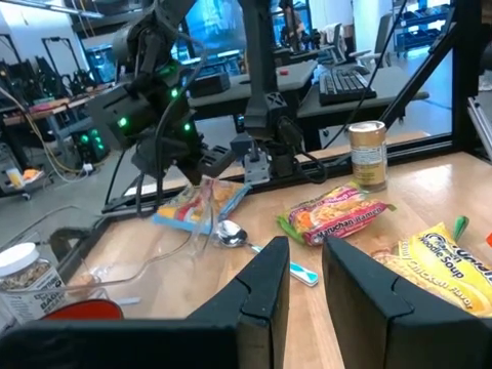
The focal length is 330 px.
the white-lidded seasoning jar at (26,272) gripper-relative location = 10.9 inches left, 6.0 inches down and 8.1 inches forward
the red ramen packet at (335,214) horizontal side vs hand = Right
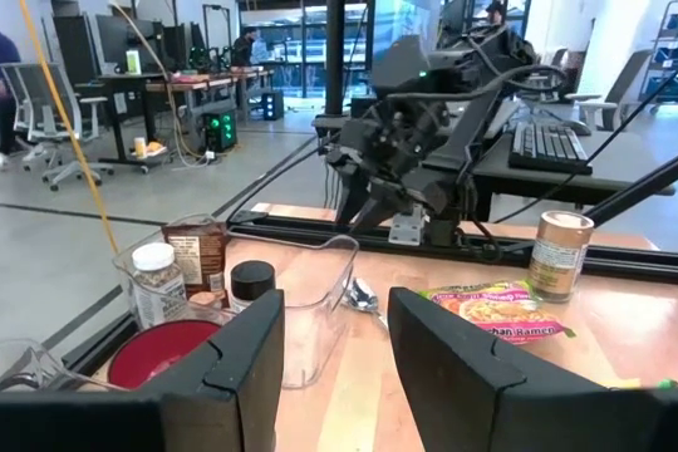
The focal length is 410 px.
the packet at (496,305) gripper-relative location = 8.7 inches right, 7.3 inches down and 12.3 inches forward
